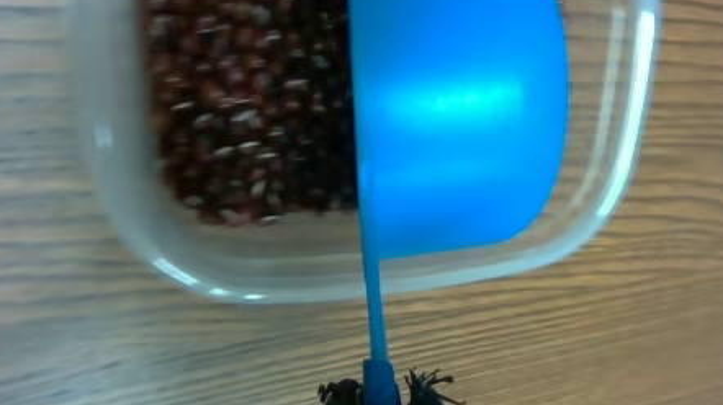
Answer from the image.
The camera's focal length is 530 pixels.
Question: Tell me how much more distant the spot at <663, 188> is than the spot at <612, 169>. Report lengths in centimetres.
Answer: 10.8

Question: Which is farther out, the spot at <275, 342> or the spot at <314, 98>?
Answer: spot at <275, 342>

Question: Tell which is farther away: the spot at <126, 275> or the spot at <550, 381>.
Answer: spot at <550, 381>

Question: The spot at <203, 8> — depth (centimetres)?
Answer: 15.1

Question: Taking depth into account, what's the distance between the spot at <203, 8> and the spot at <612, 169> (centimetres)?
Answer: 13.8

